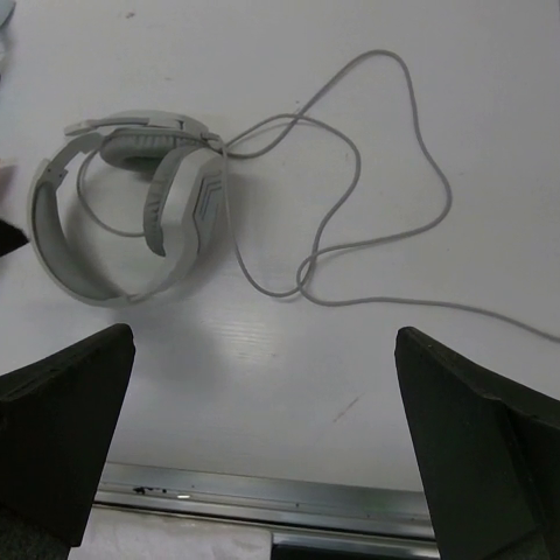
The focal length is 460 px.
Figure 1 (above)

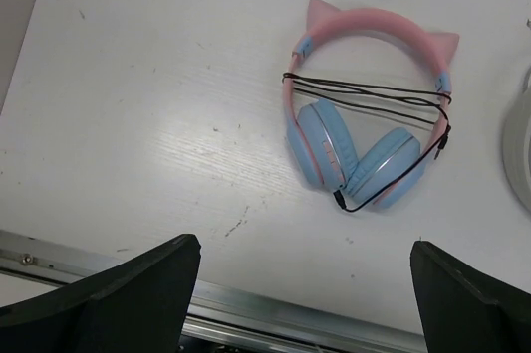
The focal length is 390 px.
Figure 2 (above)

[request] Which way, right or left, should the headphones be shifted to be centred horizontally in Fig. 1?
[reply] Right
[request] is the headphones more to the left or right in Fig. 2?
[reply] Right
